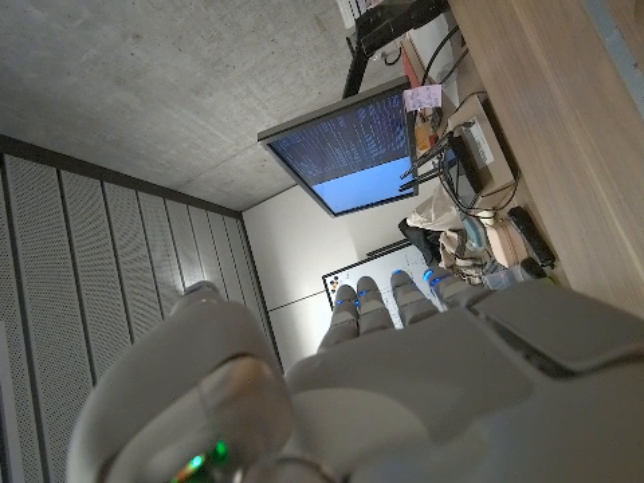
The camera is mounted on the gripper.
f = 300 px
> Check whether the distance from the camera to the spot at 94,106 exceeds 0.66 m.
yes
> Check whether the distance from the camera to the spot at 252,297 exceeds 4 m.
no
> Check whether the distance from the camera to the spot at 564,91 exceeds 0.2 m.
yes
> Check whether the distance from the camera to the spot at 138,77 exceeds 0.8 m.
yes
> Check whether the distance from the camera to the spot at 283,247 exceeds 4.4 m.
no
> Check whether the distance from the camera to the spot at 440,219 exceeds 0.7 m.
yes
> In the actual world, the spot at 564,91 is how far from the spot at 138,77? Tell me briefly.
roughly 1.37 m
